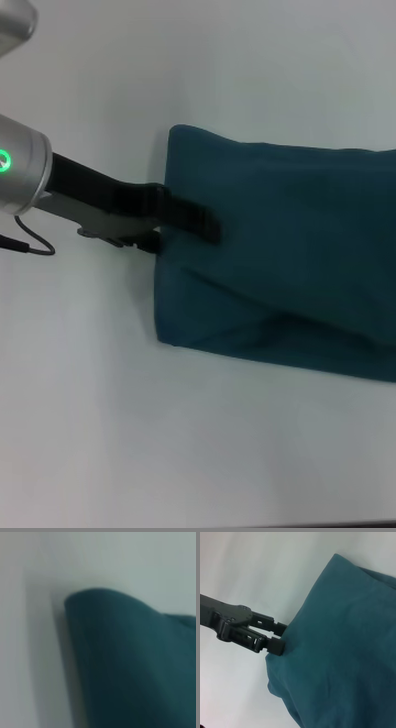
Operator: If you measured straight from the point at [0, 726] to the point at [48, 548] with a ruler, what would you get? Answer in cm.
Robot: 8.7 centimetres.
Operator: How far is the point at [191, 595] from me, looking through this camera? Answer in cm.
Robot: 29.0 centimetres.
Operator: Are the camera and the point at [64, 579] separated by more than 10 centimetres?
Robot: Yep.
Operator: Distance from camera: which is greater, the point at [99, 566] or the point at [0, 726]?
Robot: The point at [99, 566].
